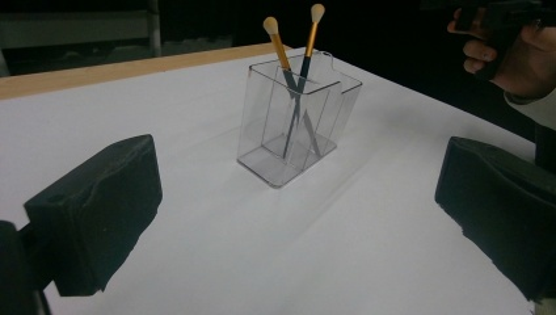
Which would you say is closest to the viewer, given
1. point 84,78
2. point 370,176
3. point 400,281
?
point 400,281

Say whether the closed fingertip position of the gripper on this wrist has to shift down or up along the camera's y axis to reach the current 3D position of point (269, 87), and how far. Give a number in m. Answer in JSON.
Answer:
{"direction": "up", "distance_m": 0.060}

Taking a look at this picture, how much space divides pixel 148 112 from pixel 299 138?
20.2 cm

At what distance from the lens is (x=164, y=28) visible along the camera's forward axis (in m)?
2.250

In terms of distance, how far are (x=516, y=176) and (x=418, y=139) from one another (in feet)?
1.328

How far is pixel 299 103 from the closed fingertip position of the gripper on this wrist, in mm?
121

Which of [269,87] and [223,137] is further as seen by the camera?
[223,137]

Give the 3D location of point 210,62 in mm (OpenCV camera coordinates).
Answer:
(-129, -181, 540)

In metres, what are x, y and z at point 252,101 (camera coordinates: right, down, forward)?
(-0.023, -0.050, 0.256)

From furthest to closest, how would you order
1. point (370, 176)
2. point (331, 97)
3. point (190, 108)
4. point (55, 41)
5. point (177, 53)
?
1. point (177, 53)
2. point (55, 41)
3. point (190, 108)
4. point (370, 176)
5. point (331, 97)

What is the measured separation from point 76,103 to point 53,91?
0.078m

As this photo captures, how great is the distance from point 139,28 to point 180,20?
2.343 ft

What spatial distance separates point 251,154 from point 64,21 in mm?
1733

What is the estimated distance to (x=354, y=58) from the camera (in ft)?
3.292

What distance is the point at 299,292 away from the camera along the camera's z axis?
0.200 metres

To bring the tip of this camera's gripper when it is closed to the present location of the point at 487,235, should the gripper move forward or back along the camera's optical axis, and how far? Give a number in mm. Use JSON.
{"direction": "back", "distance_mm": 43}

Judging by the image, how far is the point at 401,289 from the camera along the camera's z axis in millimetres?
218

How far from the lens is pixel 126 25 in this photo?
1.632 m

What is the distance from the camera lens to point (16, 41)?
1.373 meters

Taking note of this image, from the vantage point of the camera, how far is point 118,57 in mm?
1943

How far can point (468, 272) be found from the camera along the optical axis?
24.4cm

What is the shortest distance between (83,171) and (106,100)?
1.095 ft

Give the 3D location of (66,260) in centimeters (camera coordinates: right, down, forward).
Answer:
(-4.4, 2.1, 5.8)

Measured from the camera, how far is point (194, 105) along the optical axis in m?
0.380

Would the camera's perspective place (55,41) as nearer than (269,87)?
No

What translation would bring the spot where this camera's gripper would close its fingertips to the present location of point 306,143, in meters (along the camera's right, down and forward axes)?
(0.017, -0.015, 0.163)

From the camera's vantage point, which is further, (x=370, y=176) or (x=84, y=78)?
(x=84, y=78)
